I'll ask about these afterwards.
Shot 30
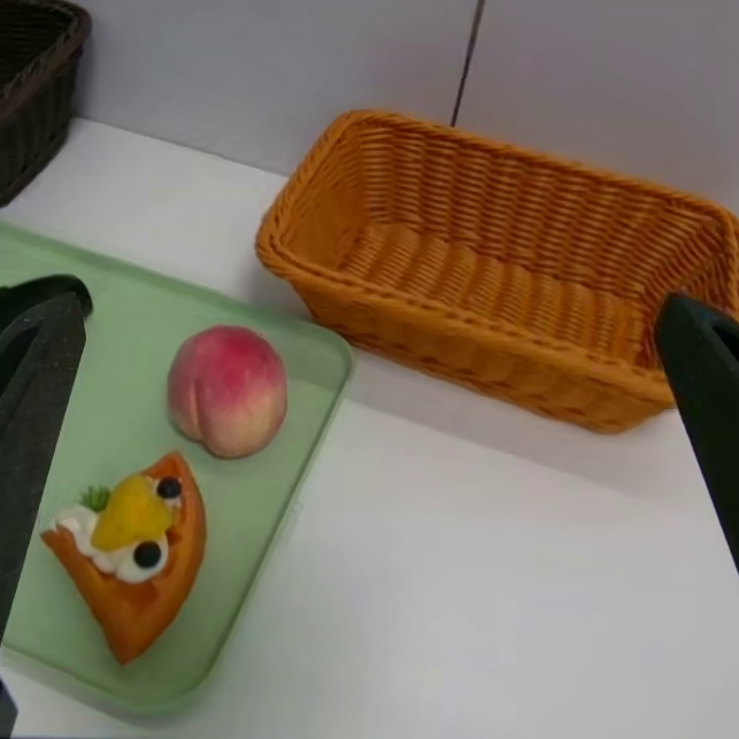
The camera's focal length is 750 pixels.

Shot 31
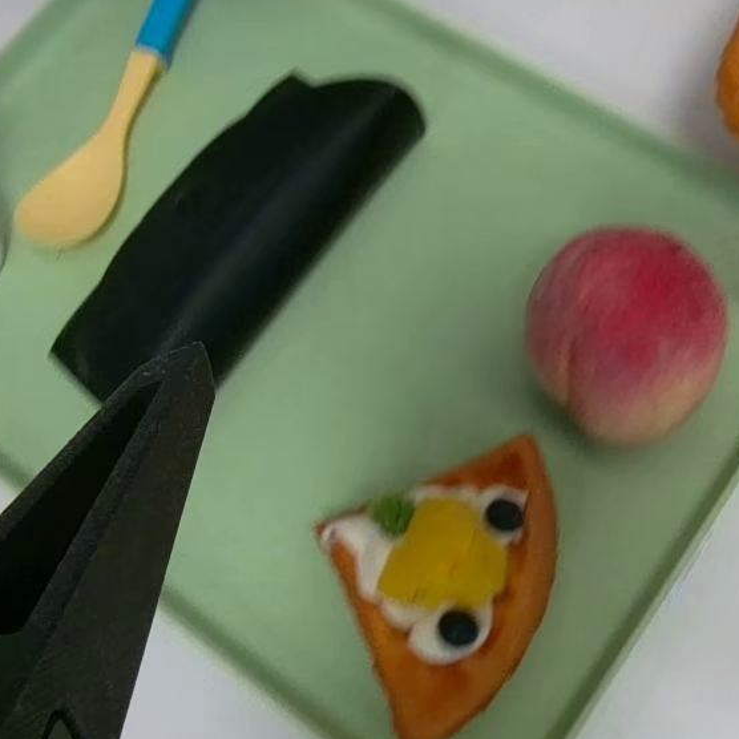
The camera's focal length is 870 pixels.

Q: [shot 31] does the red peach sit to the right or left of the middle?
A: right
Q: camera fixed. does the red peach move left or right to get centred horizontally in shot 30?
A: right
